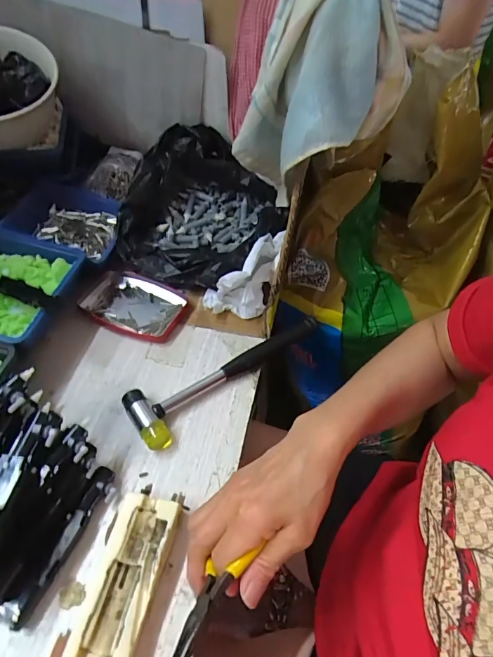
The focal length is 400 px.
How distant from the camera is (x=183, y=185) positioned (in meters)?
0.604

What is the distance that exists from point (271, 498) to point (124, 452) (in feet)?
0.581

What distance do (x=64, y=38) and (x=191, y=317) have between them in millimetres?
429

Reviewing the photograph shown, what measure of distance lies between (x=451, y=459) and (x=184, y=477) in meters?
0.223

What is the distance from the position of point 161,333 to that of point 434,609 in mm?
353

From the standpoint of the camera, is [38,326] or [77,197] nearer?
[38,326]

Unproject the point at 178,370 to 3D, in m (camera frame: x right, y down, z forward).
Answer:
(-0.075, 0.047, 0.442)

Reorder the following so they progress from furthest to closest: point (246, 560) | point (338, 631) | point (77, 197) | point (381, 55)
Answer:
point (77, 197)
point (381, 55)
point (338, 631)
point (246, 560)

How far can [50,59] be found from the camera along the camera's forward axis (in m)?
0.506

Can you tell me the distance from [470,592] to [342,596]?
0.149m

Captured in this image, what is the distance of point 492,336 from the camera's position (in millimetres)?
287

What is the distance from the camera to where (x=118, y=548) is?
0.307 m

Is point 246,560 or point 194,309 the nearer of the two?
point 246,560

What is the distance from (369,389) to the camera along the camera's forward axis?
33.6 cm

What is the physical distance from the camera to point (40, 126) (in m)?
0.482

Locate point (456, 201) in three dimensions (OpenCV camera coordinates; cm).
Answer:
(32.3, -19.5, 61.9)

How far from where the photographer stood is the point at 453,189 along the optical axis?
60.0 cm

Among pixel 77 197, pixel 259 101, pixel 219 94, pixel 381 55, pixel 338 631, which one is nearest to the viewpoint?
pixel 338 631

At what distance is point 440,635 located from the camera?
0.713 feet

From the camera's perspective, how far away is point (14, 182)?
53.7cm

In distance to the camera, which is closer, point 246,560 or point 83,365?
point 246,560

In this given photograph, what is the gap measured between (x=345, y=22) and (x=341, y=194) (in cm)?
25.1

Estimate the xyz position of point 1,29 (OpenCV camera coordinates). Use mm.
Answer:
(-312, -380, 511)
